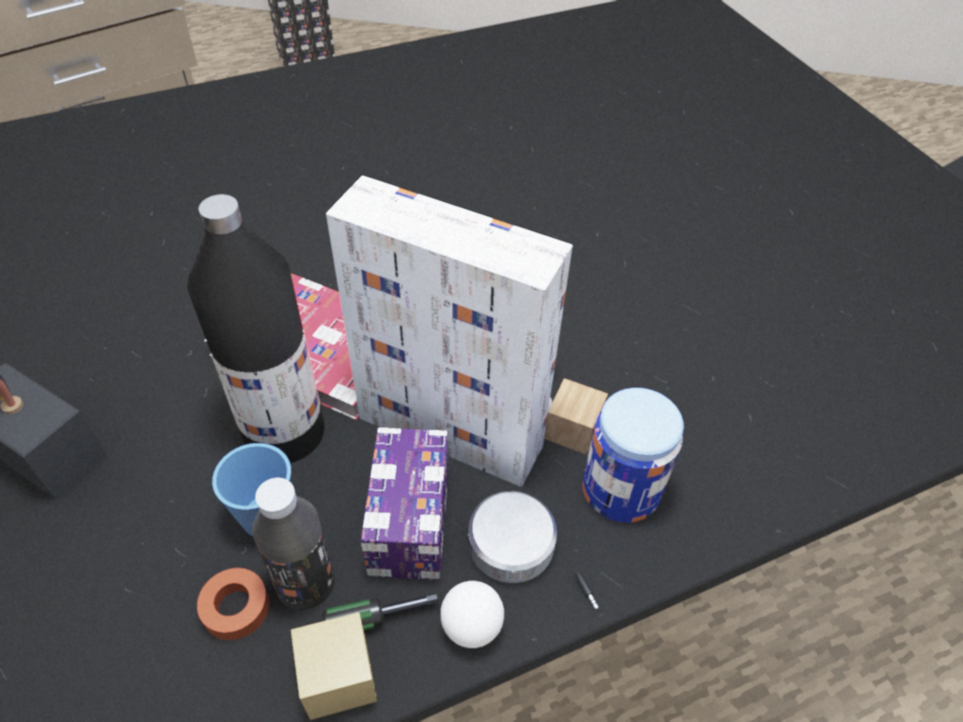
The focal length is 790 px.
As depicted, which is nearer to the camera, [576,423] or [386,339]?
[386,339]

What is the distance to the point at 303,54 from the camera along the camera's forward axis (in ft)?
9.451

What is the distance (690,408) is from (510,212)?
394 millimetres

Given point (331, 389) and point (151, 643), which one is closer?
point (151, 643)

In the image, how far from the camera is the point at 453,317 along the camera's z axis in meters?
0.677

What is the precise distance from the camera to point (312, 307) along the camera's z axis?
0.950 m

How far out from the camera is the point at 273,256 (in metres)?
0.677

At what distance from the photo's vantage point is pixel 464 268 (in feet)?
2.060

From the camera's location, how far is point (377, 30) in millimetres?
3095

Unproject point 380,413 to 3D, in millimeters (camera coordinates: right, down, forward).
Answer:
(-109, 56, 850)

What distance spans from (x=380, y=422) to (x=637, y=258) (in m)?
0.428

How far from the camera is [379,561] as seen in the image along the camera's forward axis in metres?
0.733

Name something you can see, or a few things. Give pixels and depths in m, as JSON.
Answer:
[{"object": "cube", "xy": [574, 415], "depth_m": 0.827}, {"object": "can", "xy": [512, 537], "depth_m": 0.752}]

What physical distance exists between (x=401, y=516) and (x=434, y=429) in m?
0.129

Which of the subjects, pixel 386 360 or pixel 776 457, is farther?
pixel 776 457

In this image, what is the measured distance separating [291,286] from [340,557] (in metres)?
0.272

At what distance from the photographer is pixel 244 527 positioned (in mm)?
772

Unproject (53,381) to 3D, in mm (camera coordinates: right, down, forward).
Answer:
(-491, 23, 904)
